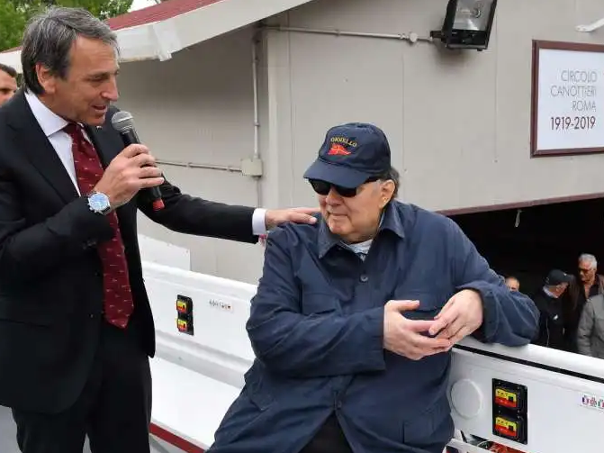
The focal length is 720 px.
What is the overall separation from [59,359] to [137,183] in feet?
1.64

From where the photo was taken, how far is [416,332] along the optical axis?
175 cm

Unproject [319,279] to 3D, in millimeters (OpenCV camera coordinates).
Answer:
(46, 143, 1929)

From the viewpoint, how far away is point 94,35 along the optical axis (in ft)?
5.47

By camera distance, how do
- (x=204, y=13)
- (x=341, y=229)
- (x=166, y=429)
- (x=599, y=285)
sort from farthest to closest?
(x=599, y=285) → (x=204, y=13) → (x=166, y=429) → (x=341, y=229)

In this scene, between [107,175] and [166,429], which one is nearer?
[107,175]

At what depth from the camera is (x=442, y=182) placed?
6.36 metres

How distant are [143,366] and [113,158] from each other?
1.98 feet

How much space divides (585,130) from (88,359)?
266 inches

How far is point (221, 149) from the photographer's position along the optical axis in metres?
5.81

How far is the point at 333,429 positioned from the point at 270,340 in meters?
0.28

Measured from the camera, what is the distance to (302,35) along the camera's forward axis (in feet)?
17.6

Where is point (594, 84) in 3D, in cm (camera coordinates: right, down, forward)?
(305, -148, 744)

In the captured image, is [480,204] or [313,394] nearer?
[313,394]

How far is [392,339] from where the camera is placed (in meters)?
1.76

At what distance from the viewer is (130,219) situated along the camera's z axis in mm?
1956

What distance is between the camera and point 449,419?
197 cm

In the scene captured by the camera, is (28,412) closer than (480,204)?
Yes

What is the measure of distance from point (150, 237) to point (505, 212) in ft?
22.2

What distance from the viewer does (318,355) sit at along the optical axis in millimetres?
1818

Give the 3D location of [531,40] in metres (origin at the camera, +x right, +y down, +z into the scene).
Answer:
(2.22, -1.80, 6.89)

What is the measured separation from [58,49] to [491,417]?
1494mm

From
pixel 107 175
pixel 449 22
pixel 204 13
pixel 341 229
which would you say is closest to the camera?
pixel 107 175
